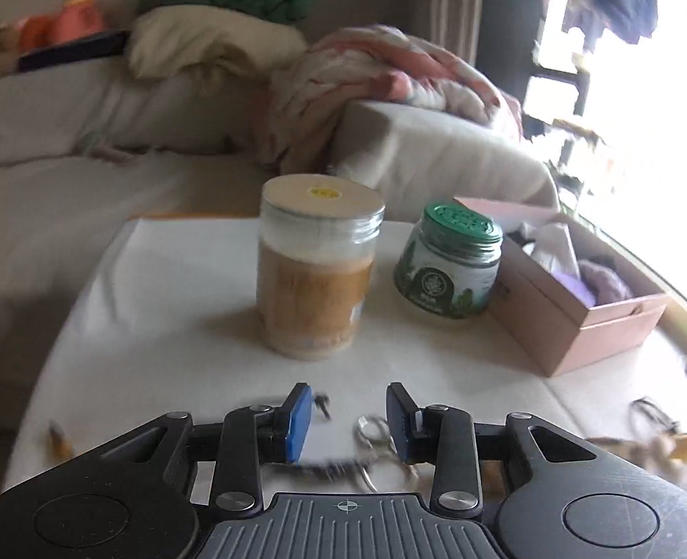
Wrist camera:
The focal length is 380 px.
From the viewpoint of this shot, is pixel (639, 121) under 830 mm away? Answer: No.
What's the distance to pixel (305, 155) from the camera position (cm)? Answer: 69.4 cm.
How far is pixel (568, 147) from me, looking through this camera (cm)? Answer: 229.5 cm.
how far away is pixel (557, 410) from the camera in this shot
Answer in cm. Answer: 24.1 cm.
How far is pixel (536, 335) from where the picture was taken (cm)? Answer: 28.1 cm.
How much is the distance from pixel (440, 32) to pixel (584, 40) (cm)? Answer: 224.4 cm.
